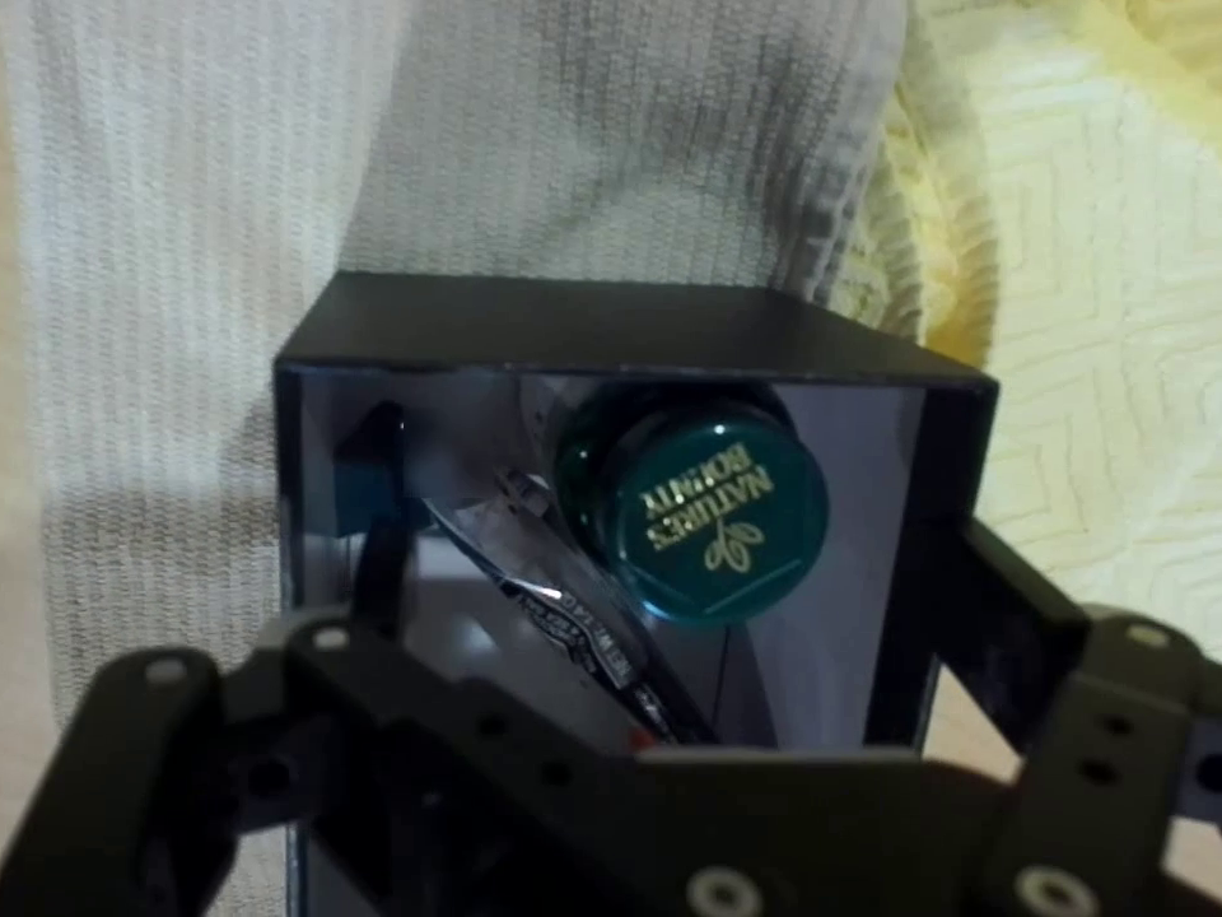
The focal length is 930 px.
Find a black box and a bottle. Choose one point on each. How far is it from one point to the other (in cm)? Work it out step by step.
Black box: at (427, 341), depth ~ 16.6 cm
Bottle: at (688, 482), depth ~ 15.6 cm
Difference in the image plane ~ 5.1 cm
Depth difference = 16.6 - 15.6 = 1.0 cm
Distance = sqrt(difference in the image plane**2 + depth difference**2) = sqrt(5.1**2 + 1.0**2) = 5.2 cm
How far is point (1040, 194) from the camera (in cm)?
25.7
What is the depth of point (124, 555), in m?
0.27
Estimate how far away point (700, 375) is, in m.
0.16
